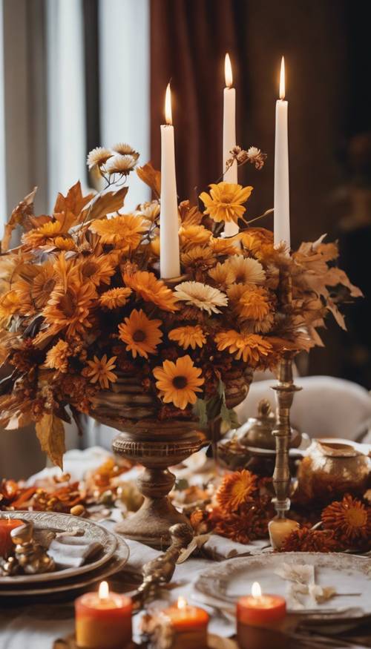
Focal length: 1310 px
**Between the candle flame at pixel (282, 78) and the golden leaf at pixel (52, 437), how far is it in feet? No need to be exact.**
Roughly 2ft in a straight line.

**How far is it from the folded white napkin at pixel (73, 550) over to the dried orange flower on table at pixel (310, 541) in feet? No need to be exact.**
Straight line: 1ft.

